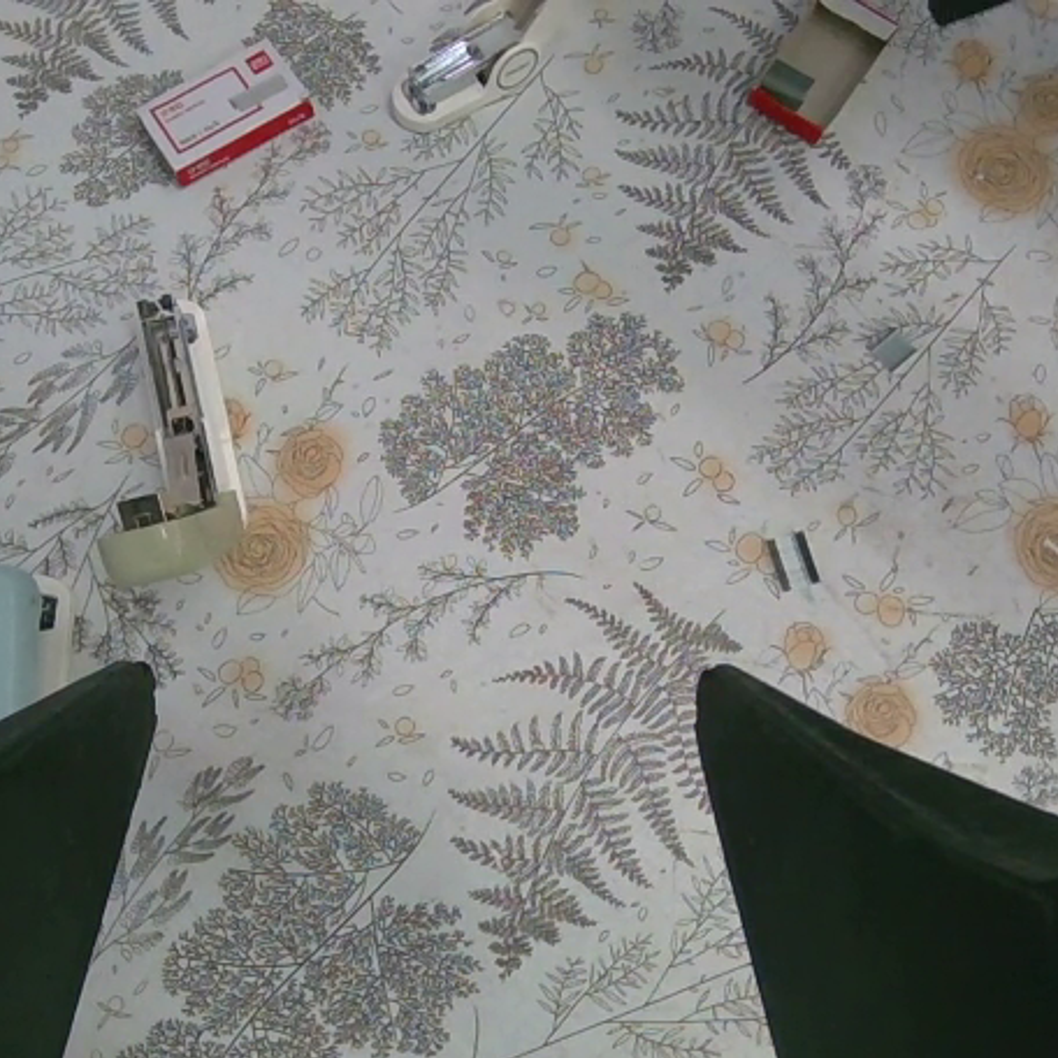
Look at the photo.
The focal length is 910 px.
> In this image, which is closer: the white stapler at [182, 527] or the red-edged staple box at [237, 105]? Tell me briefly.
The nearer one is the white stapler.
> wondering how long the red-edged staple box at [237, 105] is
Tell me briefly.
I'd say 0.07m.
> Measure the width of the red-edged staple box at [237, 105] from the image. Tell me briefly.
I'd estimate 0.04m.
